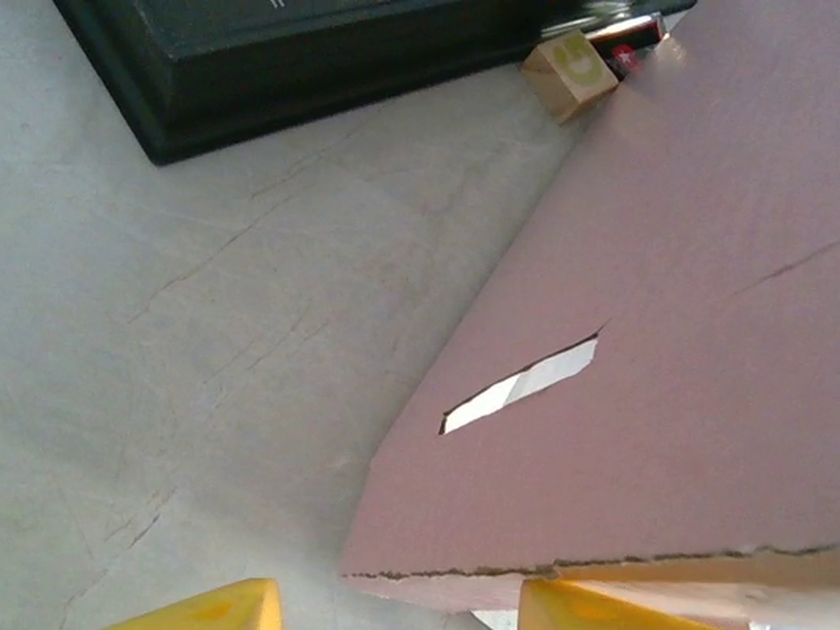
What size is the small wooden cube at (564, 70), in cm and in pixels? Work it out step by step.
Actual size ≈ 3.1 cm
Opposite edges: (544, 42), (590, 105)
Apparent size = √((590 - 544)² + (105 - 42)²) = 78 px
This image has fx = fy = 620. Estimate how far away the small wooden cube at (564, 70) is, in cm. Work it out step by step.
Depth = focal length × actual size / apparent size = 620 × 3.1 / 78 = 24.6 cm
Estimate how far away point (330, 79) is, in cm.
19.6
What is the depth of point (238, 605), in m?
0.080
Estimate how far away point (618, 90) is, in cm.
25.1
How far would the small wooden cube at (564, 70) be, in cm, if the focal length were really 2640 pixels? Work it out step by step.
Depth = focal length × actual size / apparent size = 2640 × 3.1 / 78 = 104.9 cm
